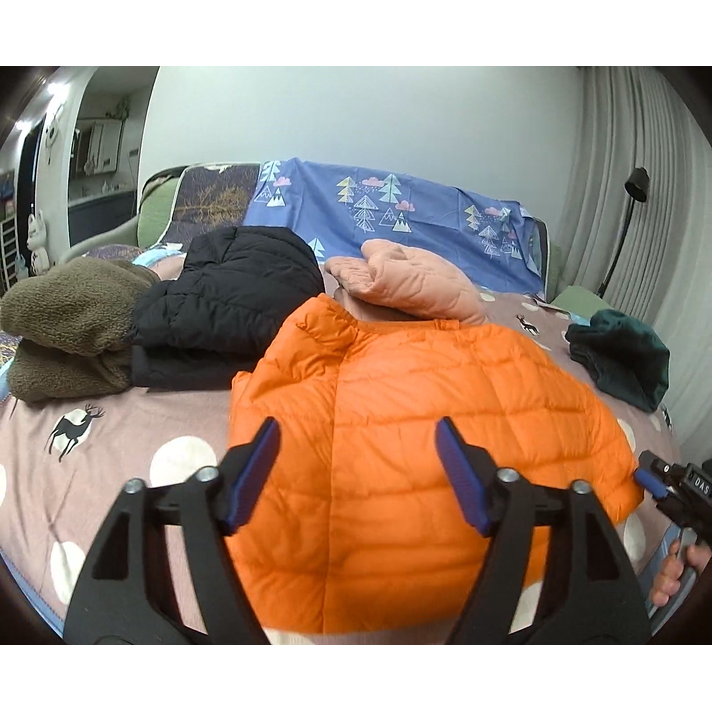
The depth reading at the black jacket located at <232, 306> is 0.256 m.
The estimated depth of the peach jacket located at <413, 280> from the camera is 0.308 m.
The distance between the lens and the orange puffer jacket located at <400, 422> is 0.184 m.
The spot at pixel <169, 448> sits 0.197 m from the camera.
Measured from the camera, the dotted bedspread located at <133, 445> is 0.187 m away.
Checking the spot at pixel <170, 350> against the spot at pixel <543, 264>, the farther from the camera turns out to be the spot at pixel <543, 264>.
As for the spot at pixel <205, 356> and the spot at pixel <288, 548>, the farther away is the spot at pixel <205, 356>.
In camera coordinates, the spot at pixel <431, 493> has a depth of 0.143 m.
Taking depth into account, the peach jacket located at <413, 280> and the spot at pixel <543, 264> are 1.302 m apart.
